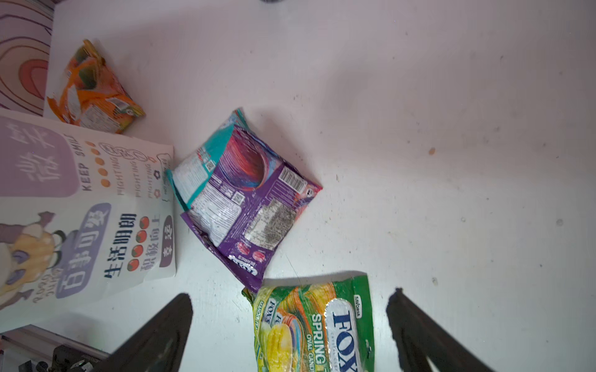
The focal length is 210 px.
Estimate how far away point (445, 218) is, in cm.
23.1
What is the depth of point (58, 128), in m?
0.205
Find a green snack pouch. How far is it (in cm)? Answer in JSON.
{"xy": [313, 322], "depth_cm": 23.6}
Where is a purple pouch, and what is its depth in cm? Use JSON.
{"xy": [243, 192], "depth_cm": 24.6}
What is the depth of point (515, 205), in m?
0.214
